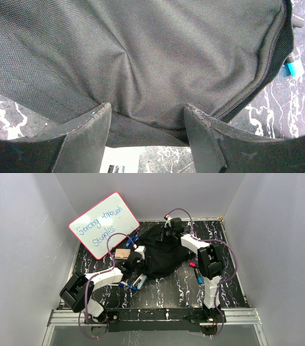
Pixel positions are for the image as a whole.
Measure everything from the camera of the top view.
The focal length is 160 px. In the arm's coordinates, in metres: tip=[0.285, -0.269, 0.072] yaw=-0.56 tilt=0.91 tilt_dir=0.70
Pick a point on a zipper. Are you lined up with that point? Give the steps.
Zipper: pixel (267, 69)
Going straight down, the gripper lands at: (141, 104)
Offset right in the image ≈ 0.154 m
Offset up in the image ≈ 0.041 m
Image right, in the arm's axes = (cos(yaw), sin(yaw)) = (cos(-0.56), sin(-0.56)) = (0.847, -0.531)
Image up, in the arm's axes = (-sin(yaw), cos(yaw)) = (0.531, 0.847)
Move = offset right · image right + offset up · image up = 0.154 · (0.847, -0.531) + 0.041 · (0.531, 0.847) = (0.152, -0.047) m
Goal = tip + move = (0.285, -0.269) + (0.152, -0.047) = (0.437, -0.316) m
Length of the move = √(0.152² + (-0.047)²) = 0.159 m
Lined up (within 0.02 m)? 0.159 ≥ 0.02, so no
